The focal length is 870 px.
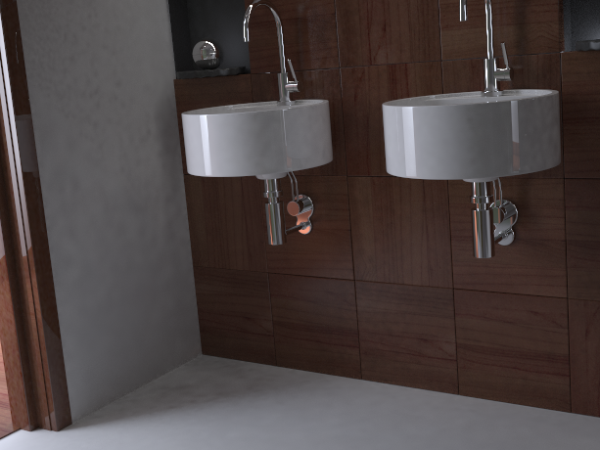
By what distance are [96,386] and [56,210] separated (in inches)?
21.9

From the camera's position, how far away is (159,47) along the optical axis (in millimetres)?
2772

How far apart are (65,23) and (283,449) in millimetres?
1322

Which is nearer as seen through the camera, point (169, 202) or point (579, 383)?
point (579, 383)

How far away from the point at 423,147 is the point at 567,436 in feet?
2.79

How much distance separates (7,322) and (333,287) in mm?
962

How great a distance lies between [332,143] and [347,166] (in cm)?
8

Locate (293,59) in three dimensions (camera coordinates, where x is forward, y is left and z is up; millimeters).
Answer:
(2576, 21, 495)

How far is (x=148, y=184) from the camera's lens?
2.76m

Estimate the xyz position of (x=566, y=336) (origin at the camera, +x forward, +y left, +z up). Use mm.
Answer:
(2311, -699, -291)

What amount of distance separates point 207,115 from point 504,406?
3.73 ft

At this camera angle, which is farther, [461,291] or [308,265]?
[308,265]

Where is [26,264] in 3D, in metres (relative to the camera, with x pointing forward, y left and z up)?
(2.40, 0.76, -0.11)

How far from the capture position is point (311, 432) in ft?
7.72

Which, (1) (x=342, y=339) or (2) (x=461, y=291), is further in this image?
(1) (x=342, y=339)

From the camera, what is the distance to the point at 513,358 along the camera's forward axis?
241 centimetres

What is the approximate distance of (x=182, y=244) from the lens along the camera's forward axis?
2914 millimetres

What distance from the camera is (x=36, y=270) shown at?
239cm

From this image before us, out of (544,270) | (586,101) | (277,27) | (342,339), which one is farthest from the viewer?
(342,339)

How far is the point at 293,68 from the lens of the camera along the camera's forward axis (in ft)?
8.19

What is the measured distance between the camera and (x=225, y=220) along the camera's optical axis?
2.84 meters

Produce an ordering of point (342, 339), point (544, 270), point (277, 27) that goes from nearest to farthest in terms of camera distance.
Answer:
point (544, 270)
point (277, 27)
point (342, 339)

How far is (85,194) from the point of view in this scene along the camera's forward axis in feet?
8.31
